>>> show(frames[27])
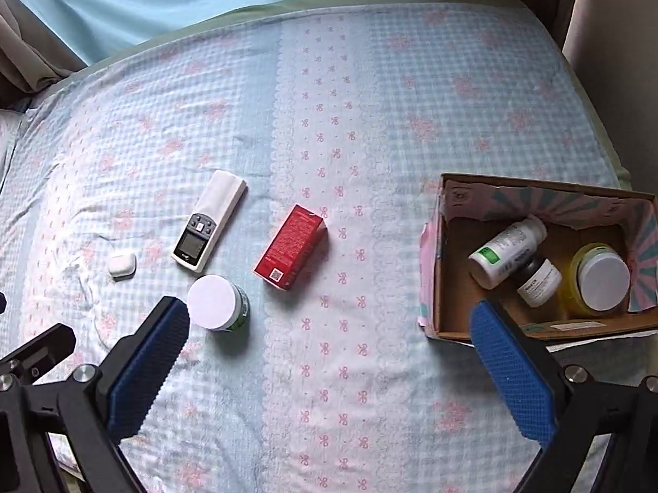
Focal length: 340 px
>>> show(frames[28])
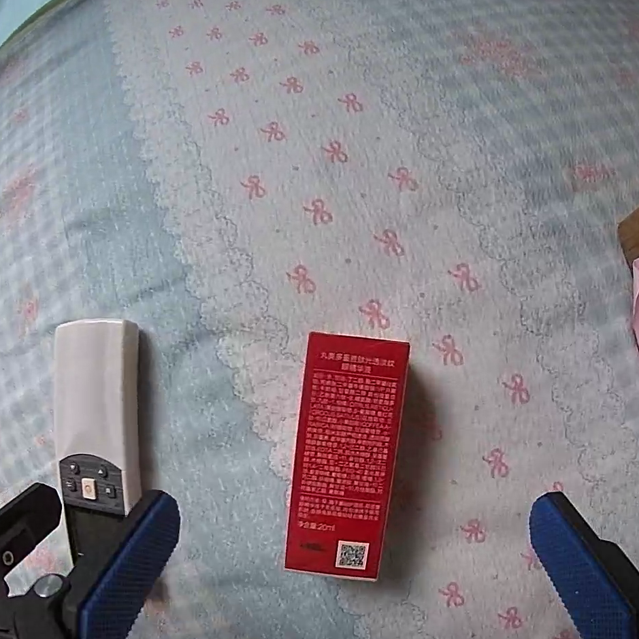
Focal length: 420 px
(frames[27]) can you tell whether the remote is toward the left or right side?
left
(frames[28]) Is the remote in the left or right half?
left
